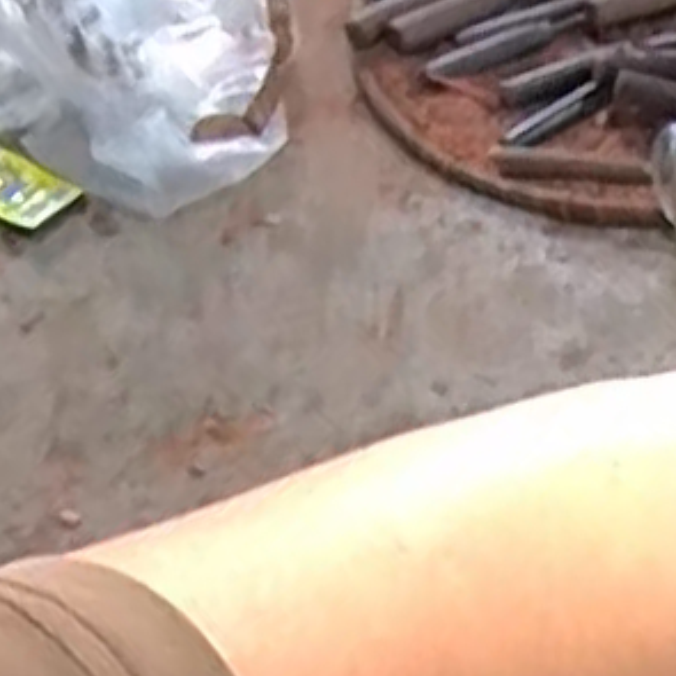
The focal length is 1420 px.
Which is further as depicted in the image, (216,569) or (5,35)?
(5,35)

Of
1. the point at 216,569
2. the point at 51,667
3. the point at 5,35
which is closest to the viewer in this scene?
the point at 51,667

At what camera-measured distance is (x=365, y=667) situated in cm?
18.9

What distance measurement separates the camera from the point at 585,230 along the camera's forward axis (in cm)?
96.9

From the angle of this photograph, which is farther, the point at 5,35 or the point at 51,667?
the point at 5,35

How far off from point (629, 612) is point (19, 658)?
9.4 cm

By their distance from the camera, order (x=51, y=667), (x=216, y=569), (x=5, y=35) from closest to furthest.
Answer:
(x=51, y=667) < (x=216, y=569) < (x=5, y=35)

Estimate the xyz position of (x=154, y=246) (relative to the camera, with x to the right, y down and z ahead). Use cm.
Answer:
(-12.9, -6.5, 100.9)

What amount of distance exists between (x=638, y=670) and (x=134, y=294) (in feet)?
2.621

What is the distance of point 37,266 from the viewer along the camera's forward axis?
1028mm

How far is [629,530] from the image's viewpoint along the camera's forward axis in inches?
8.88

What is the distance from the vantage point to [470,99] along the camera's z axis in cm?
105.7

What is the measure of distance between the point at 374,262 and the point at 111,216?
7.87 inches

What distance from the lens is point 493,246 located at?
97.6cm

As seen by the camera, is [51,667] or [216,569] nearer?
[51,667]

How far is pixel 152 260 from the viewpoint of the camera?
999 millimetres

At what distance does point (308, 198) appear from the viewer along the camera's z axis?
40.71 inches

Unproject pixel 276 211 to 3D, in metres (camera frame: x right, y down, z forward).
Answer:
(-0.045, -0.092, 1.030)

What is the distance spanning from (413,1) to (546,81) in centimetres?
14.8

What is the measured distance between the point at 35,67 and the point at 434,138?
315 mm

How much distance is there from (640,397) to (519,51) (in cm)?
85.2

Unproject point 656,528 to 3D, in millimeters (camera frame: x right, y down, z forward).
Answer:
(51, 31, 228)

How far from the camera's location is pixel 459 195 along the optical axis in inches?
39.57
